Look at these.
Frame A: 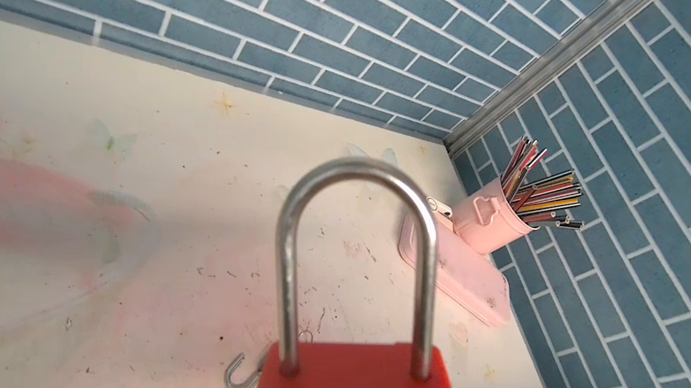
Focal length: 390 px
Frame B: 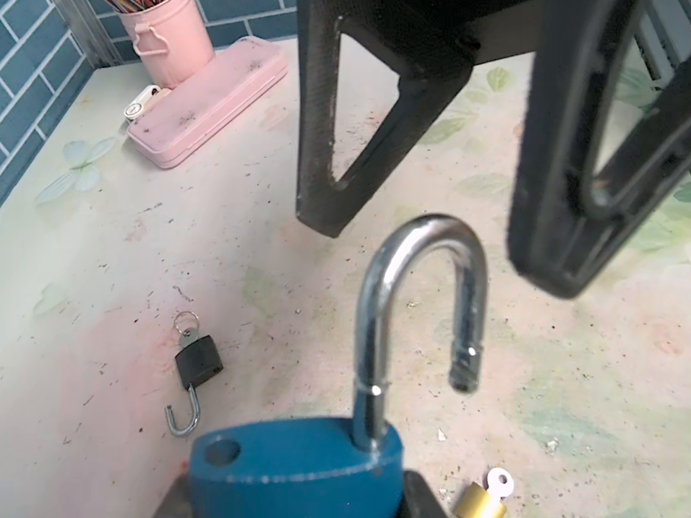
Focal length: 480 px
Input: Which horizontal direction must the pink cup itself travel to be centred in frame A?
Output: left
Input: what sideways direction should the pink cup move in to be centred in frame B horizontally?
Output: right
